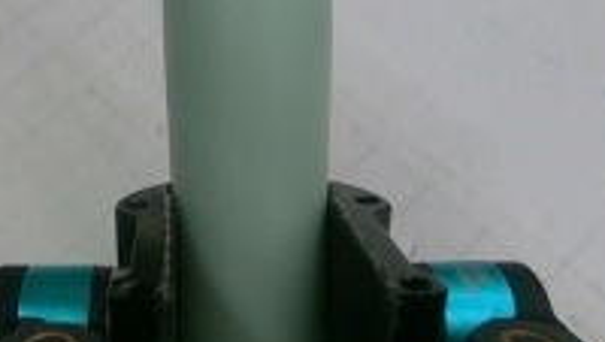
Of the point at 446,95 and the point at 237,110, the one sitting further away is the point at 446,95.
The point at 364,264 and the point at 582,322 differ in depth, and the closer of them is the point at 364,264.
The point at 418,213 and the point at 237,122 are 11.6 cm apart.
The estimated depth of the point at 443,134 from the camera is 20.7 cm.
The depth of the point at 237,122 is 8.8 cm.
